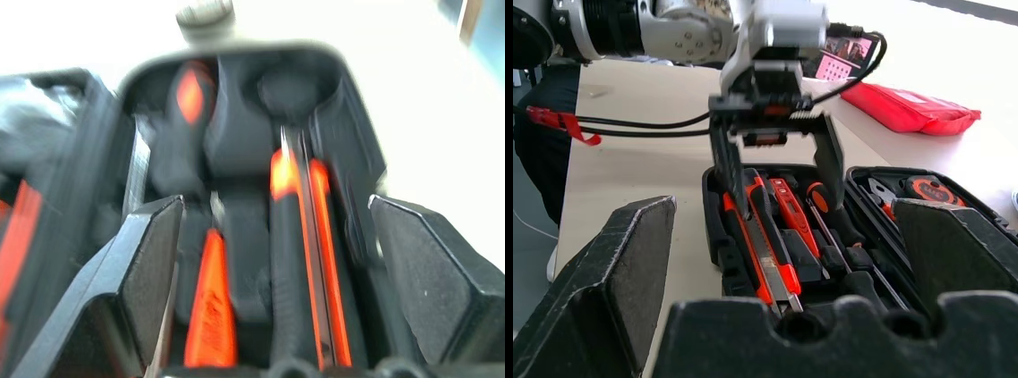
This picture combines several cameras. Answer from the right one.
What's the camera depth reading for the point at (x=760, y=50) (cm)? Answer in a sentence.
The image puts the point at (x=760, y=50) at a depth of 21.4 centimetres.
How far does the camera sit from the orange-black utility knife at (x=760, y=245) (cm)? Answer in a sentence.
From where the picture was taken, the orange-black utility knife at (x=760, y=245) is about 23.9 centimetres away.
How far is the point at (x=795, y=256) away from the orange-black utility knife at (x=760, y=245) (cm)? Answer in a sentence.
distance from the point at (x=795, y=256) to the orange-black utility knife at (x=760, y=245) is roughly 2.7 centimetres
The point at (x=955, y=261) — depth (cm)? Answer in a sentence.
The range from the camera to the point at (x=955, y=261) is 7.3 centimetres.
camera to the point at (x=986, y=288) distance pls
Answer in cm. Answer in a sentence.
Relative to the camera, the point at (x=986, y=288) sits at a depth of 6.3 centimetres.
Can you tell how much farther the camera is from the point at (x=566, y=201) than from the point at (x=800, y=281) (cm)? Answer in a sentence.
The point at (x=566, y=201) is farther from the camera than the point at (x=800, y=281) by 6.2 centimetres.
